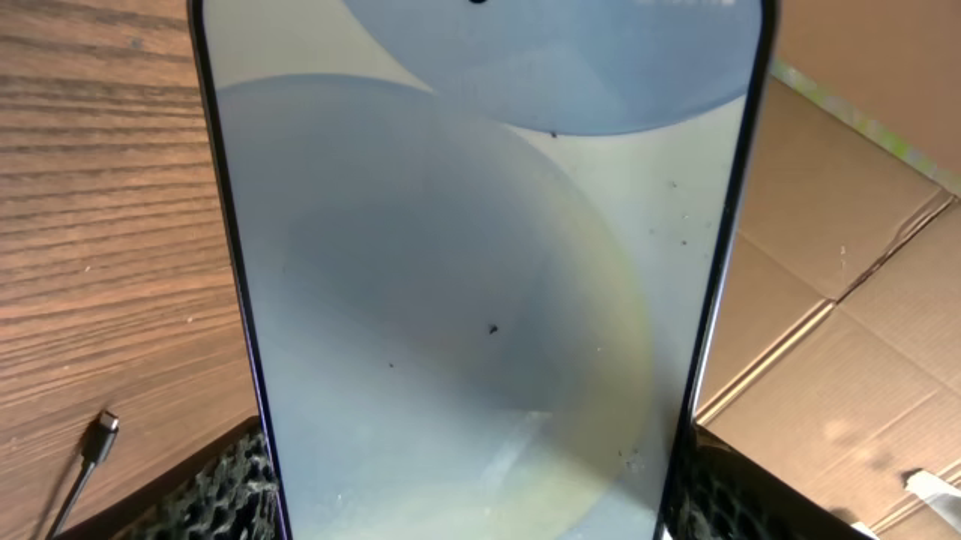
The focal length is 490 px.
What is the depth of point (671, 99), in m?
0.063
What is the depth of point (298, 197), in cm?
7.0
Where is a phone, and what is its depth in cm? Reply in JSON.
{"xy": [482, 150], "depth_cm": 6.7}
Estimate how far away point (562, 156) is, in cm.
6.7
